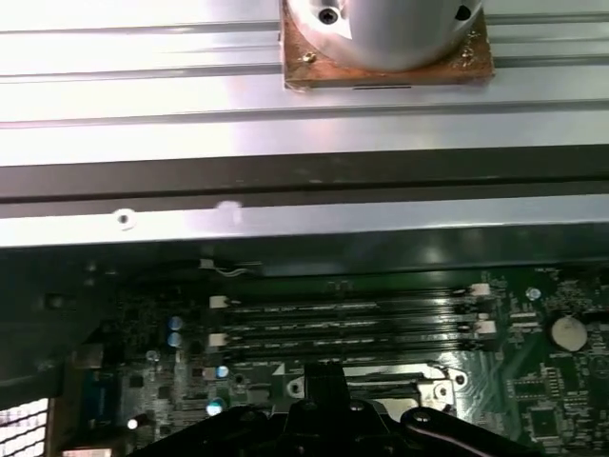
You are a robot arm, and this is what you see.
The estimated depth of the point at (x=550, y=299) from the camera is 22.7 cm.
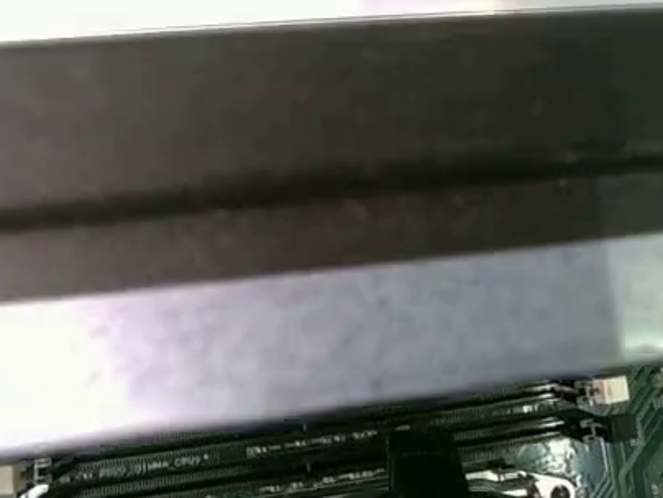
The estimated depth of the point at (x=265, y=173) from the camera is 3.6 cm.
